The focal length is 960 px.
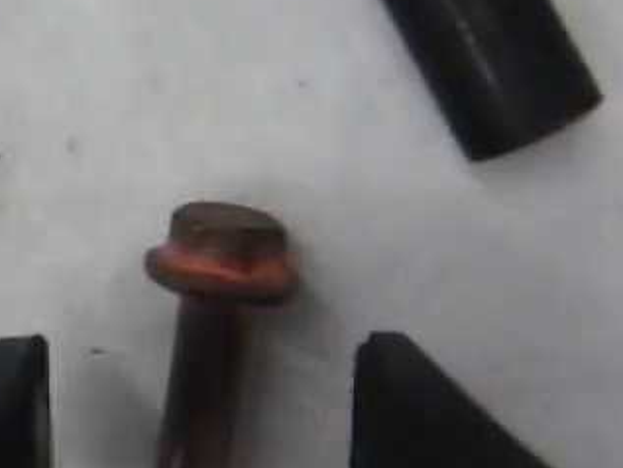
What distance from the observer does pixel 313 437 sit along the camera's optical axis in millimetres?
143

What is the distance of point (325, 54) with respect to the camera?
13.6 cm

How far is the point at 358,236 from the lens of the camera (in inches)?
5.48

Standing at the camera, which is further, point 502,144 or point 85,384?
point 85,384

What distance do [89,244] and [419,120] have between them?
0.167 ft

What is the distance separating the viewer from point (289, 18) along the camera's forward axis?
135 millimetres

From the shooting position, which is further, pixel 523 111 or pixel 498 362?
pixel 498 362

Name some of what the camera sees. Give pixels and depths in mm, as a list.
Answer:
- black sleeve [476,6]: 119 mm
- copper bolt [197,443]: 130 mm

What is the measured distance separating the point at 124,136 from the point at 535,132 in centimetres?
5.7

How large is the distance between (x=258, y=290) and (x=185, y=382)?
0.74 inches

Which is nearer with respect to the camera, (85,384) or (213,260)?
(213,260)

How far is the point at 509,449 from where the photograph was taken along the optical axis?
0.298 feet

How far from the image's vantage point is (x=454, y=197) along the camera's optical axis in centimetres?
13.8

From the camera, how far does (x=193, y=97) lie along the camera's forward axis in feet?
0.450

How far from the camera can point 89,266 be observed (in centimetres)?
14.1

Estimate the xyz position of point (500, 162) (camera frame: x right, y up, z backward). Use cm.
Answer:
(2.6, 1.0, -13.7)

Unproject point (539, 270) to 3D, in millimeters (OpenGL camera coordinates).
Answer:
(31, -5, -139)

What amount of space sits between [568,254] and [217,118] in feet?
0.170
